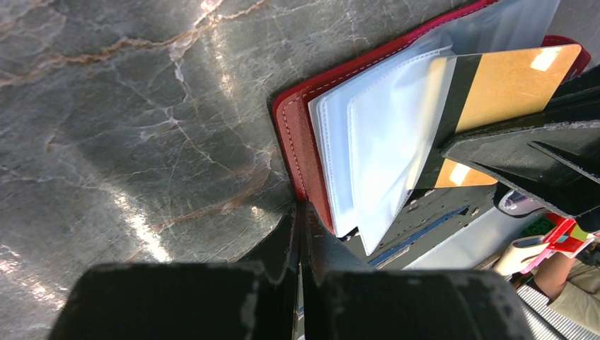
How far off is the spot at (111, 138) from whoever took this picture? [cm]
That's 8.4 cm.
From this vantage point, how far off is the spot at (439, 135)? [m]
The camera is 0.148 m from the spot at (439, 135).
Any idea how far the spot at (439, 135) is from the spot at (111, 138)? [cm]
I get 13.5 cm.
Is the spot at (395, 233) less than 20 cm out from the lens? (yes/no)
no
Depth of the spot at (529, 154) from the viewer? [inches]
I'd estimate 5.6 in.
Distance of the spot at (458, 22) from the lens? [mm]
Estimated at 125 mm.
